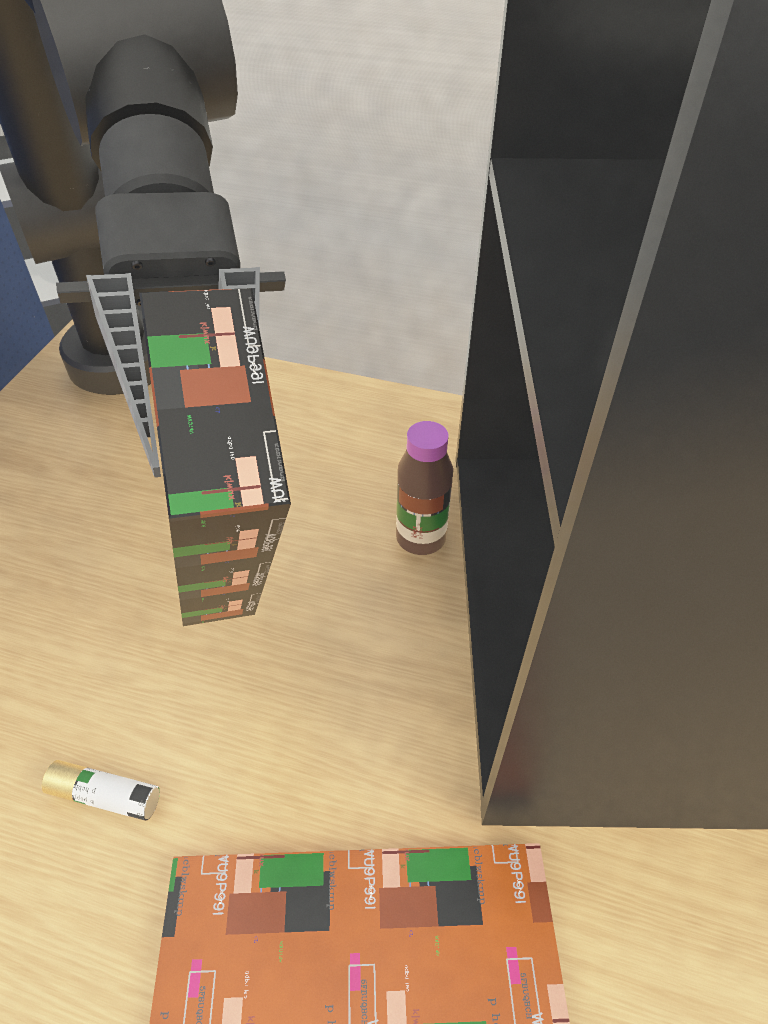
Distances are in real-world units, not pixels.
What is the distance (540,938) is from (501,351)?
399 millimetres

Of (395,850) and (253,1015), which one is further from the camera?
(395,850)

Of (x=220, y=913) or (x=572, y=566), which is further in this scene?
(x=220, y=913)

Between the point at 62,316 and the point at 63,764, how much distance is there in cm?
199.0

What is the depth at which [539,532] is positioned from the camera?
0.610m

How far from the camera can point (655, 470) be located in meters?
0.225

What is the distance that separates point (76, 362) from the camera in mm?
718

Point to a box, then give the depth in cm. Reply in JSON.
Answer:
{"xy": [216, 447], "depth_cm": 24.4}

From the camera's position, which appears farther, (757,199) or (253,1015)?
(253,1015)

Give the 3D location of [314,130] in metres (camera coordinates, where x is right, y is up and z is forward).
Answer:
(-0.086, 0.474, 0.919)

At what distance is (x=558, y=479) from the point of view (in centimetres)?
28.2

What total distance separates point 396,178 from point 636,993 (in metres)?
0.873

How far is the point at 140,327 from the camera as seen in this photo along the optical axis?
0.738 meters

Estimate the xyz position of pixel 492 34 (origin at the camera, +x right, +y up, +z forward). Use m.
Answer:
(0.115, 0.508, 0.787)

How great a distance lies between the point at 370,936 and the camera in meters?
0.411

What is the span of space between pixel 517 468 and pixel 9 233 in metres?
0.578

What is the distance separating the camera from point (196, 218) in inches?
14.11

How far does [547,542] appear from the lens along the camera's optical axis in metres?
0.603
